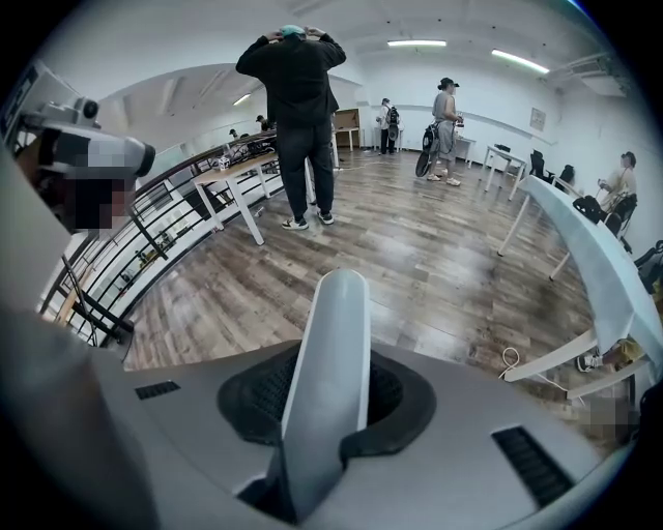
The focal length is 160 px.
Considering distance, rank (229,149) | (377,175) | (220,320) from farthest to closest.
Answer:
(377,175)
(229,149)
(220,320)

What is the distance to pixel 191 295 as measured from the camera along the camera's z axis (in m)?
1.155

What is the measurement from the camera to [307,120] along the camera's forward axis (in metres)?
0.856

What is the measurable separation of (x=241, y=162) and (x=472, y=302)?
2035mm

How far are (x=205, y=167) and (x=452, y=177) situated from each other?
7.848 m

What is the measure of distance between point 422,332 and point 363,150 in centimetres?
556.8

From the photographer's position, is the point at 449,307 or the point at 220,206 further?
the point at 220,206

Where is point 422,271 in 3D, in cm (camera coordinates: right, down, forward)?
(67.5, 6.9, 103.7)

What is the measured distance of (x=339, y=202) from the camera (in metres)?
1.907

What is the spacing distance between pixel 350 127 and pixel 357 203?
4.570 meters

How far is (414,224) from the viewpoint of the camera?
1424 mm

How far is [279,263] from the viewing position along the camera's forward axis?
4.211 ft

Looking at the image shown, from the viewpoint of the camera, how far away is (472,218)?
55.19 inches

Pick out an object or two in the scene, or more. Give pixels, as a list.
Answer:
- dustpan handle (333, 352)

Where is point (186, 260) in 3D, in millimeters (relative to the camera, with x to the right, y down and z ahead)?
(-1756, -23, 1544)

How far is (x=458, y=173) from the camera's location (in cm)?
253.3

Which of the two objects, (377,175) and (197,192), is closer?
(197,192)

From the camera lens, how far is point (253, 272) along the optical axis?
1.250 meters
